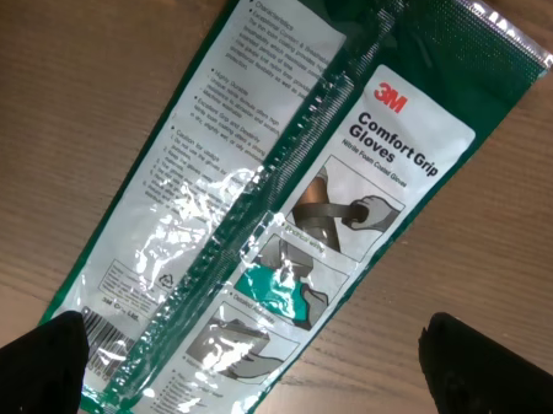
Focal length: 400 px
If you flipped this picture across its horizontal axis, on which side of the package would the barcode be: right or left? Left
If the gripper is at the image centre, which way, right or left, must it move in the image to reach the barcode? Left
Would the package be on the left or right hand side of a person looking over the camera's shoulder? Right
